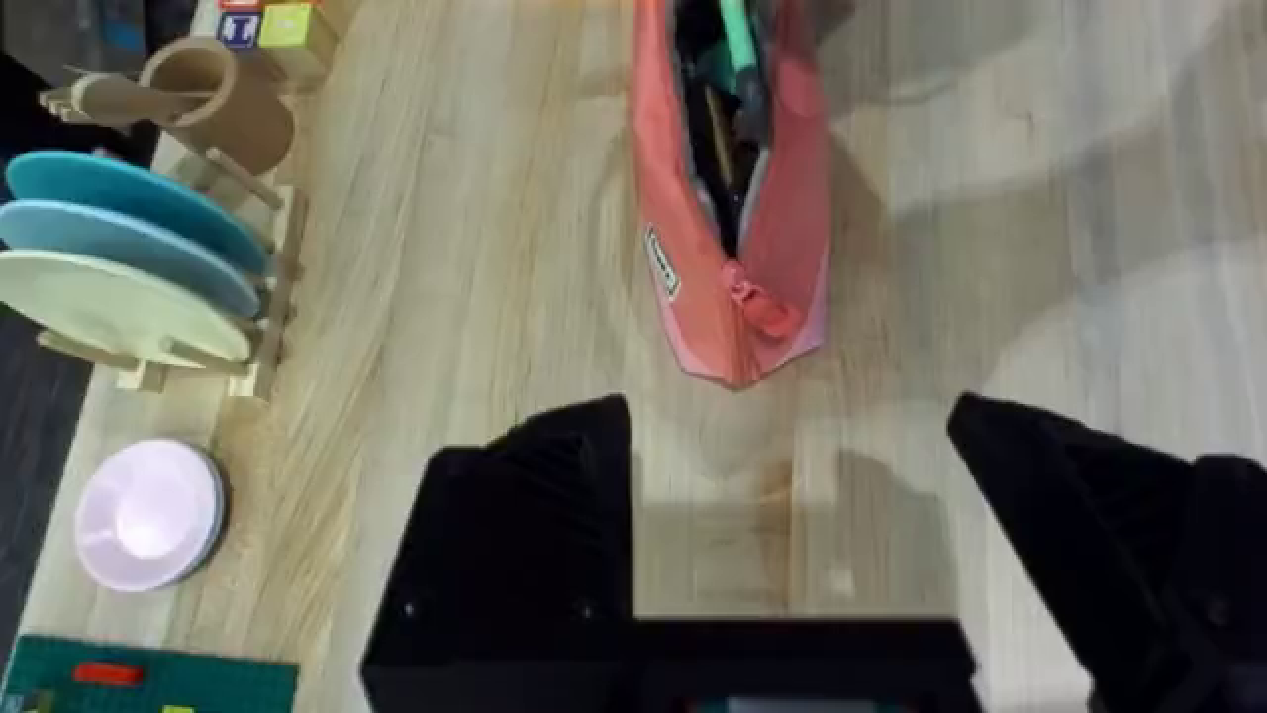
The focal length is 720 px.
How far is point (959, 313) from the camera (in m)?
0.373
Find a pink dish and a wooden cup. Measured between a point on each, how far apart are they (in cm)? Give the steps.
Pink dish: pixel (149, 517), depth ≈ 38.7 cm
Wooden cup: pixel (216, 103), depth ≈ 39.4 cm
Gap across the image ≈ 22.7 cm
Depth gap = 39.4 − 38.7 = 0.7 cm
Straight-line distance = √(gap across the image² + depth gap²) = √(22.7² + 0.7²) = 22.7 cm
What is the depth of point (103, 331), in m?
0.365
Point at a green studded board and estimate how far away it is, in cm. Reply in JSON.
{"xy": [228, 682], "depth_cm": 36.7}
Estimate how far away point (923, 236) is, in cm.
38.6
